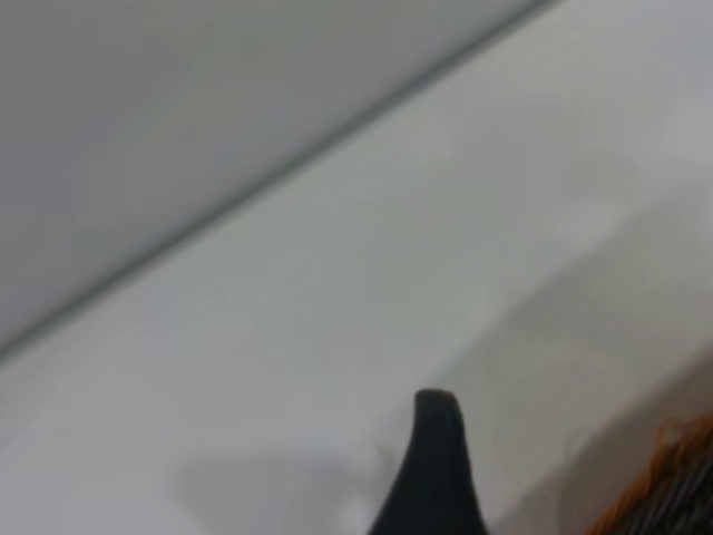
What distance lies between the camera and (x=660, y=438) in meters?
0.444

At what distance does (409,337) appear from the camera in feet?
1.508

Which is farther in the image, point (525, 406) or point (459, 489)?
point (525, 406)

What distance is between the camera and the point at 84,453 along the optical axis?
42.7 centimetres

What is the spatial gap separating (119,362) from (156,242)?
9.6cm

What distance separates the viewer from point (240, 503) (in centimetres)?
42.2

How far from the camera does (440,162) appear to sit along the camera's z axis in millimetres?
504

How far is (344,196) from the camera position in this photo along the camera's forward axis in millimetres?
493

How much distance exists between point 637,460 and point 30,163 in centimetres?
40.6

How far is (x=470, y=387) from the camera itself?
45.1cm

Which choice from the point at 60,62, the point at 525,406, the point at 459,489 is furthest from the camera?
the point at 525,406

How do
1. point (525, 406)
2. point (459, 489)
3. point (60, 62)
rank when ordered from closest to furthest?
point (459, 489)
point (60, 62)
point (525, 406)

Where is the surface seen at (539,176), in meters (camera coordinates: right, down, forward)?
(0.129, -0.073, 0.502)

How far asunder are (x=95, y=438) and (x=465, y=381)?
0.781ft

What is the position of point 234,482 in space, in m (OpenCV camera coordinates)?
(-0.080, 0.128, 0.425)

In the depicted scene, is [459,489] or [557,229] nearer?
[459,489]

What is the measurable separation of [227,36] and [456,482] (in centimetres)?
34.8

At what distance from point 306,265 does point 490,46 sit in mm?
232

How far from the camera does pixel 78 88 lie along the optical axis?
35.5cm

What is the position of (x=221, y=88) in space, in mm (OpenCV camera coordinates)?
(-87, -114, 417)

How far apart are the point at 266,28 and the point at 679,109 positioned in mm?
320

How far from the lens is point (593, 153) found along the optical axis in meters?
0.509
